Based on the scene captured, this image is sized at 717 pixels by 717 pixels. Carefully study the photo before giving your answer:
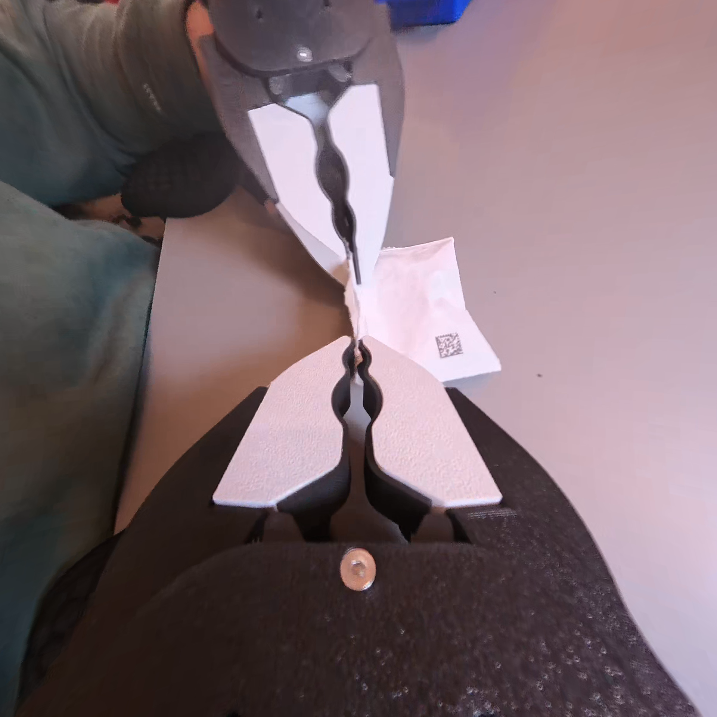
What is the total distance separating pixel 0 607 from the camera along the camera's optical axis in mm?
155

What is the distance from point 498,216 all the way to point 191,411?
9.12 inches

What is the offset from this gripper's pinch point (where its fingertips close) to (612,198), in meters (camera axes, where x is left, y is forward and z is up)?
(-0.136, 0.016, 0.077)

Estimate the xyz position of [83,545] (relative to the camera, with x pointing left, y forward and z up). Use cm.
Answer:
(16.7, 18.3, -11.4)

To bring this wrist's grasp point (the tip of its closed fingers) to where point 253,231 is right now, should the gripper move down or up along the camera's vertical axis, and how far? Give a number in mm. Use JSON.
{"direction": "up", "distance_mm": 97}

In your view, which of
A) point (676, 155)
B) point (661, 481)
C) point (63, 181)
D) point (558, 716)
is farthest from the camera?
point (63, 181)

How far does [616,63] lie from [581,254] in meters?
0.144

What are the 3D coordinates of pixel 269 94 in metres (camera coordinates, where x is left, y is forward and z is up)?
(0.043, 0.146, 0.128)

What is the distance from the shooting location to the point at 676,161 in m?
0.156

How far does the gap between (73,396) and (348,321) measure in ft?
0.576

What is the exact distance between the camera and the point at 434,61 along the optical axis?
0.818 ft

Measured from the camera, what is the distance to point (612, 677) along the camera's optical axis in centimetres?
3.9

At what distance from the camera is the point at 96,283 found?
0.221m

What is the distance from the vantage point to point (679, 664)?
9.8 centimetres

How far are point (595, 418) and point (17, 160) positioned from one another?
0.446 m

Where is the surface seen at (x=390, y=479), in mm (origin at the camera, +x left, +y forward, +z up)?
(-7, 68, -27)

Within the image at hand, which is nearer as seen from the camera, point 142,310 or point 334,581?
point 334,581

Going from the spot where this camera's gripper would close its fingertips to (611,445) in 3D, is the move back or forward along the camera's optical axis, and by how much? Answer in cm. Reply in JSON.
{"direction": "back", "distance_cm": 2.0}

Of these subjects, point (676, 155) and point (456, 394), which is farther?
point (676, 155)

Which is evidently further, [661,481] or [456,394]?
[661,481]

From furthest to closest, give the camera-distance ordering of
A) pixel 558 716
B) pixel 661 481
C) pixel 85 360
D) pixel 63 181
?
pixel 63 181 → pixel 85 360 → pixel 661 481 → pixel 558 716

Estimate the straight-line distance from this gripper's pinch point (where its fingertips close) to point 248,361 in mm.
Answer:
94

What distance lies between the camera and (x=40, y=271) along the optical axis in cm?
19.3

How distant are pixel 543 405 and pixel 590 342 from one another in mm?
38

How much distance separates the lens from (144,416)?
8.52 inches

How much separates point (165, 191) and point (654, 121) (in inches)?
14.48

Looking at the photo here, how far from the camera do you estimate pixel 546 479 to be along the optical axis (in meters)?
0.068
